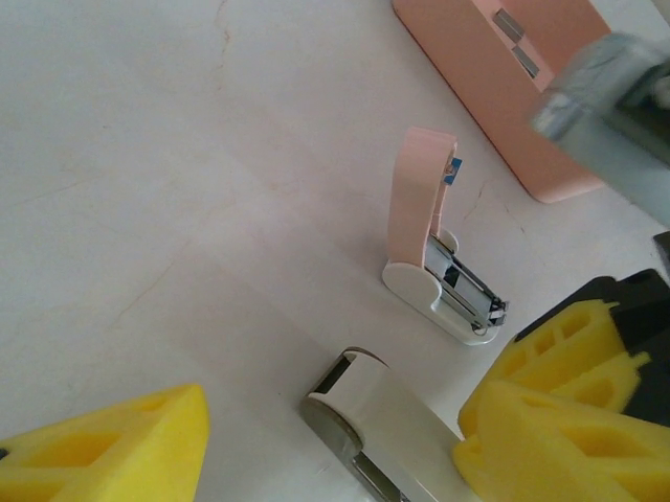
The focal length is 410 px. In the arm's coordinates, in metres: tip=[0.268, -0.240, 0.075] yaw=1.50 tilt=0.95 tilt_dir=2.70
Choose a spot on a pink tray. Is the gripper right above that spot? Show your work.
Pink tray: pixel (492, 105)
Going straight down, the gripper lands at: (264, 412)
Gap right in the image ~ 0.118 m
Gap up in the image ~ 0.166 m
Image right, in the arm's axes = (cos(yaw), sin(yaw)) = (cos(1.50), sin(1.50)) = (0.071, 0.997)
Image up, in the arm's axes = (-sin(yaw), cos(yaw)) = (-0.997, 0.071)
Move = gap right * image right + gap up * image up = 0.118 * (0.071, 0.997) + 0.166 * (-0.997, 0.071) = (-0.157, 0.129) m
Target = tip + move = (0.268, -0.240) + (-0.157, 0.129) = (0.111, -0.111) m
Length of the move = sqrt((-0.157)**2 + 0.129**2) = 0.203 m
Lined up (within 0.02 m)? 0.203 >= 0.02, so no
